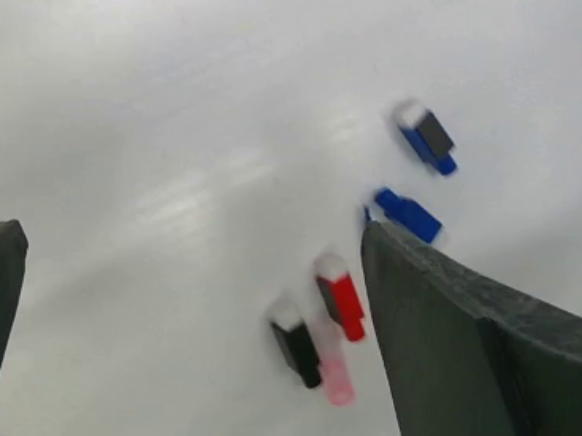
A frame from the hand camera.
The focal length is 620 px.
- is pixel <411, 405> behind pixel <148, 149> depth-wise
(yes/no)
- no
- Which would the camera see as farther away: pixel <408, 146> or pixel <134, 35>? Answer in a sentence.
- My answer is pixel <408, 146>.
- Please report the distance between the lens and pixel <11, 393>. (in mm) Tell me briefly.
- Somewhere near 228 millimeters.
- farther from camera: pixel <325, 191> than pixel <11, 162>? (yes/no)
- yes
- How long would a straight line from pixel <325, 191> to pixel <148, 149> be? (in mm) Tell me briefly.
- Close to 82 millimeters.
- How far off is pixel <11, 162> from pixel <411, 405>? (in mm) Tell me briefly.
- Somewhere around 163 millimeters.
